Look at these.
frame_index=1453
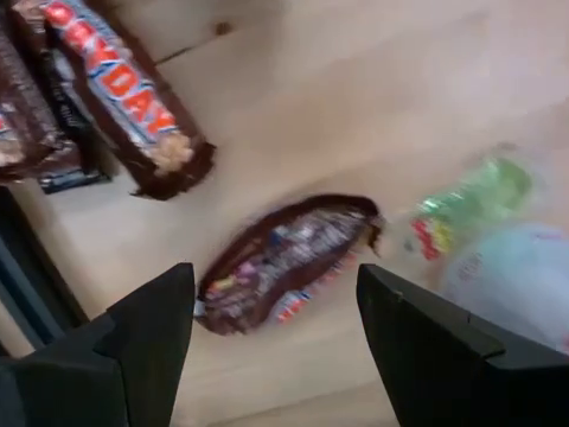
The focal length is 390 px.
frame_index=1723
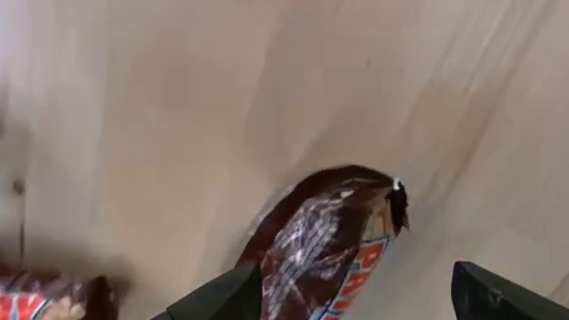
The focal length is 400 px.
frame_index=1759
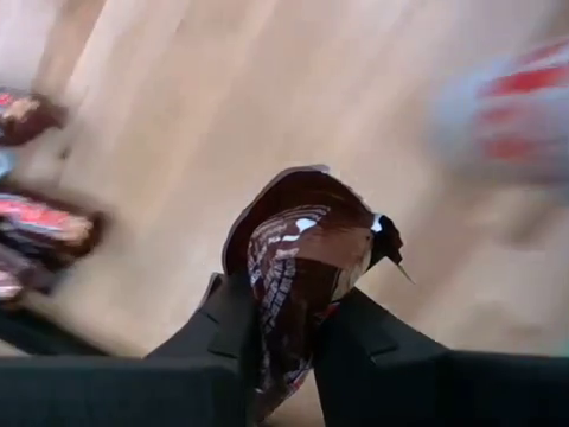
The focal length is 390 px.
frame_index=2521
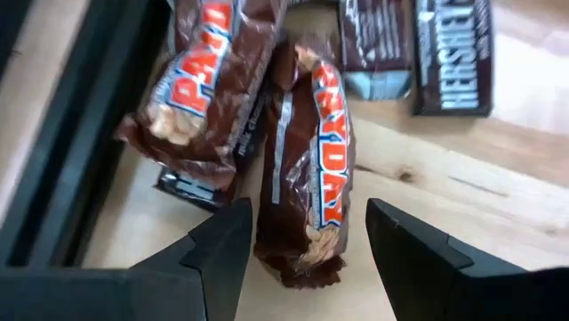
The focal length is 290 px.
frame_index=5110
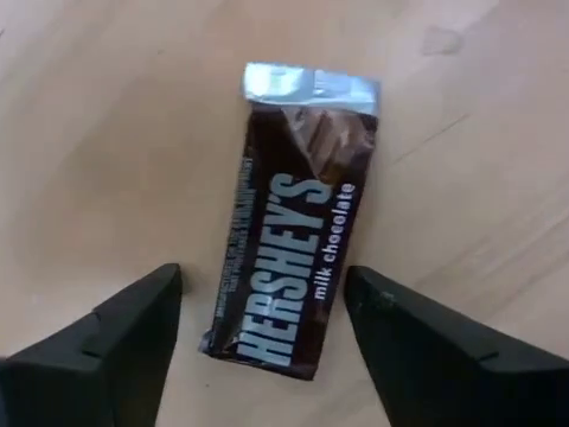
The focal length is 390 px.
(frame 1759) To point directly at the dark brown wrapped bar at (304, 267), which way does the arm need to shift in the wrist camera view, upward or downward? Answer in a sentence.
That's a move up.
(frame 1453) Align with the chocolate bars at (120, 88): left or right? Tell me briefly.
Should be left.
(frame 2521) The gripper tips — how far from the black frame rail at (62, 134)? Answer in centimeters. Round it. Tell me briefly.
9 centimeters from the fingertips.
